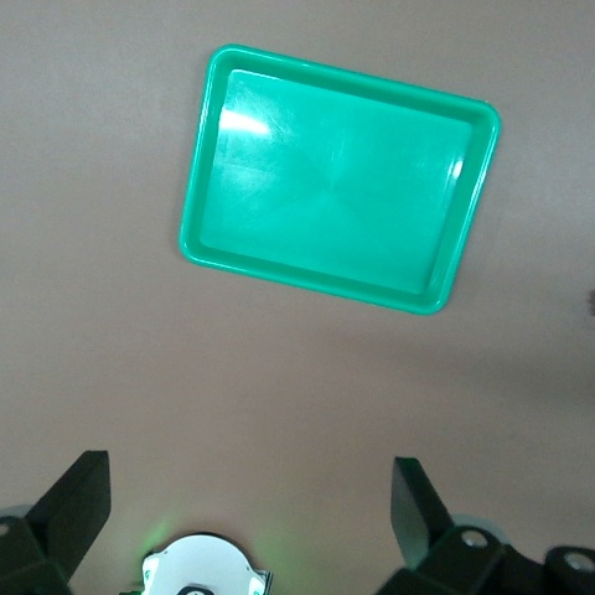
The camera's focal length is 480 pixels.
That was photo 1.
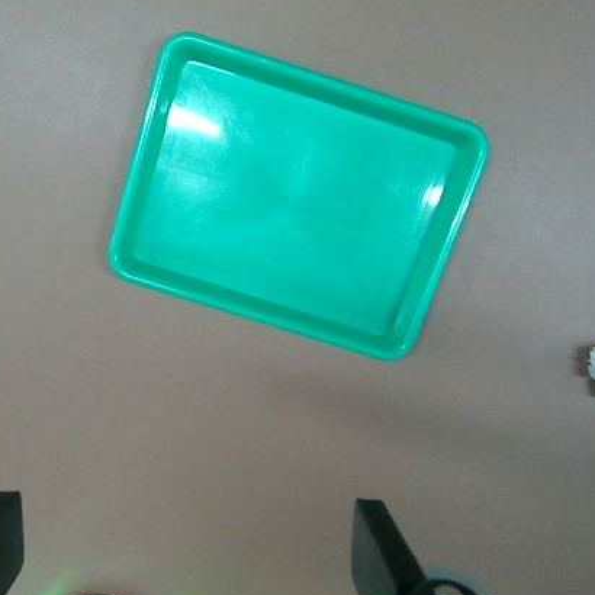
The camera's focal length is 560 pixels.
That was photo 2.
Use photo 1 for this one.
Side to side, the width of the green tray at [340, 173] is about 13.2 inches.
